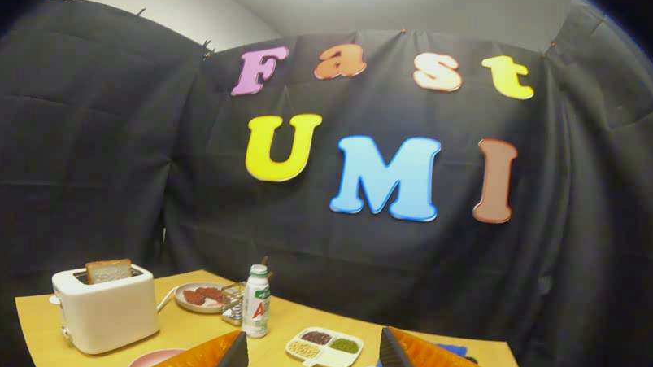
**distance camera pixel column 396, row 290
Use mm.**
634

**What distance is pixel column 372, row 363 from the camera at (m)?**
0.385

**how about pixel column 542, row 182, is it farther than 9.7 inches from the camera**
Yes

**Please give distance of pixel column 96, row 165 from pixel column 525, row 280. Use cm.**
143.0

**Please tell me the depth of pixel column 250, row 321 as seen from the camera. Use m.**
0.454

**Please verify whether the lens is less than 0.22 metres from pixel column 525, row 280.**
No

